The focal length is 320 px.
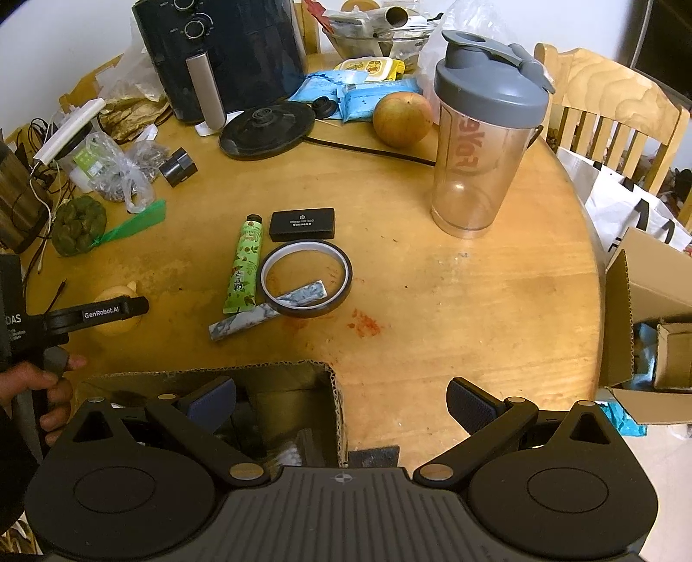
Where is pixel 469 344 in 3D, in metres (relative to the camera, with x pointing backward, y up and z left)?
(-0.275, -0.037, -0.115)

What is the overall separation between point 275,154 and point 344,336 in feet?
0.926

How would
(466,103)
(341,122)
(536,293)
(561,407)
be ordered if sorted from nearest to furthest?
(466,103)
(561,407)
(536,293)
(341,122)

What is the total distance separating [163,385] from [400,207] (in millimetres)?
296

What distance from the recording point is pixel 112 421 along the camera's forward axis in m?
0.065

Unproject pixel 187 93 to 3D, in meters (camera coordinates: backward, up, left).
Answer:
(-0.419, 0.355, 0.260)

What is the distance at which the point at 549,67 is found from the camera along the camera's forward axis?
1.066ft

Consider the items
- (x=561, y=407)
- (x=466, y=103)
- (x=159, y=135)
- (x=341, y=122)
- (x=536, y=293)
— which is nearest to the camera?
(x=466, y=103)

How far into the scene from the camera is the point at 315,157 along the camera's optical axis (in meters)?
0.402

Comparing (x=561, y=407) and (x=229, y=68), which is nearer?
(x=561, y=407)

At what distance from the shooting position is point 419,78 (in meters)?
0.396

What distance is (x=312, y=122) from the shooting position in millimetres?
420

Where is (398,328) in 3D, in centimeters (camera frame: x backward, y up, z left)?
(-28.9, -2.3, -5.1)

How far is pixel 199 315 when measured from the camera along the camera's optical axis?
1.036ft

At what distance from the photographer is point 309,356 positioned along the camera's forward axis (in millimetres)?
286

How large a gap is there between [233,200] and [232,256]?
0.292 ft

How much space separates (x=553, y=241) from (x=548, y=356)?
0.141m

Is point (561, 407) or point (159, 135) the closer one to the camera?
point (561, 407)

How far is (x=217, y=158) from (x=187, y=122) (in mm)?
162

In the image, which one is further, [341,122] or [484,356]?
[341,122]

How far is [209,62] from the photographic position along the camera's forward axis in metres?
0.342

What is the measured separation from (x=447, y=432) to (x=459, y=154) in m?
0.230

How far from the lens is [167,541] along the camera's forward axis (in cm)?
3.5
